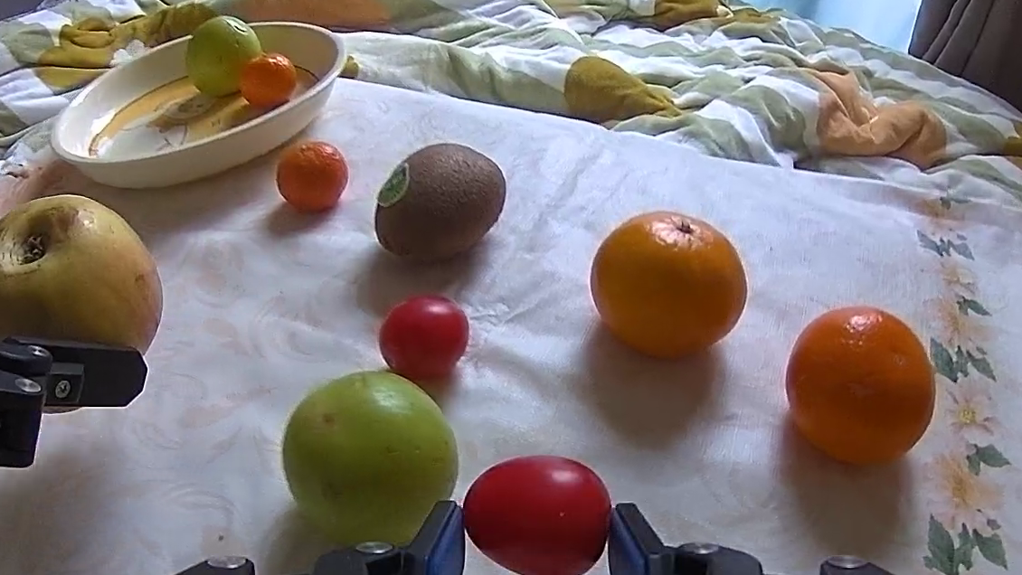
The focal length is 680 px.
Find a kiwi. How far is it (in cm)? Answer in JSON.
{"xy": [441, 201], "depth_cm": 26.5}
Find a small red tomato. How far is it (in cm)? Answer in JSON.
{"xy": [537, 516], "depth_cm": 13.2}
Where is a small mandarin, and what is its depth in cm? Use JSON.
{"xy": [312, 174], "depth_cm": 29.7}
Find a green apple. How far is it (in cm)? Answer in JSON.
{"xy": [368, 455], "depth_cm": 17.3}
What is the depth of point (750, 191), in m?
0.337
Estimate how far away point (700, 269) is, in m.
0.228
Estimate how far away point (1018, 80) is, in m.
1.006
